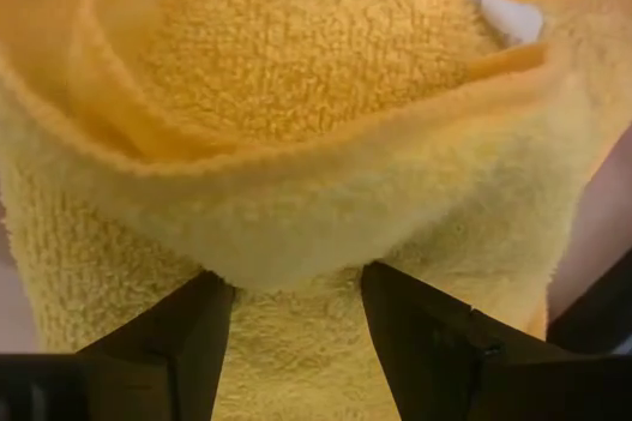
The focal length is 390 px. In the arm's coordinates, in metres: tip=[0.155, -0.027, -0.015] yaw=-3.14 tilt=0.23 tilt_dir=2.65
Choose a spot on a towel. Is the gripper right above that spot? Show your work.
Towel: pixel (287, 248)
Where the gripper would land: (296, 273)
Offset right in the image ≈ -0.006 m
Offset up in the image ≈ 0.015 m
Image right, in the arm's axes = (cos(yaw), sin(yaw)) = (cos(-3.14), sin(-3.14)) = (-1.000, -0.002)
Image up, in the arm's axes = (-sin(yaw), cos(yaw)) = (0.002, -1.000)
Move = offset right * image right + offset up * image up = -0.006 * (-1.000, -0.002) + 0.015 * (0.002, -1.000) = (0.006, -0.015) m
Goal = tip + move = (0.155, -0.027) + (0.006, -0.015) = (0.161, -0.042) m
Distance to move = sqrt(0.006^2 + (-0.015)^2) = 0.016 m
Lined up (within 0.02 m)? 0.016 < 0.02, so yes
